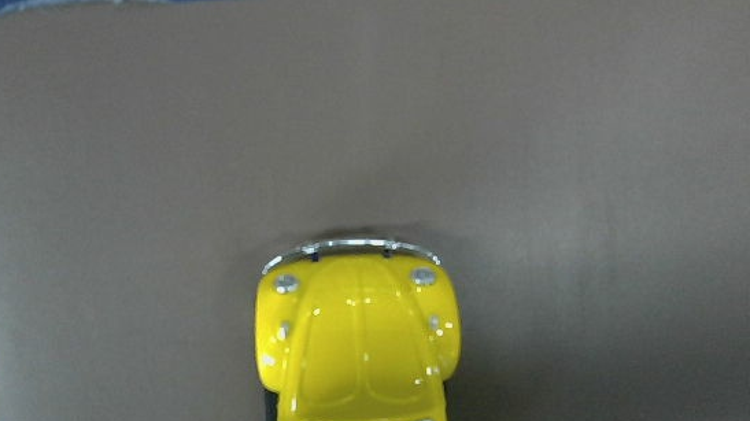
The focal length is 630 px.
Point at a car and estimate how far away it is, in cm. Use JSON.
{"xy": [358, 320], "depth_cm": 14.0}
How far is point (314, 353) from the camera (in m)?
0.14
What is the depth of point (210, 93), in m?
0.16
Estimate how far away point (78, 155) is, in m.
0.16
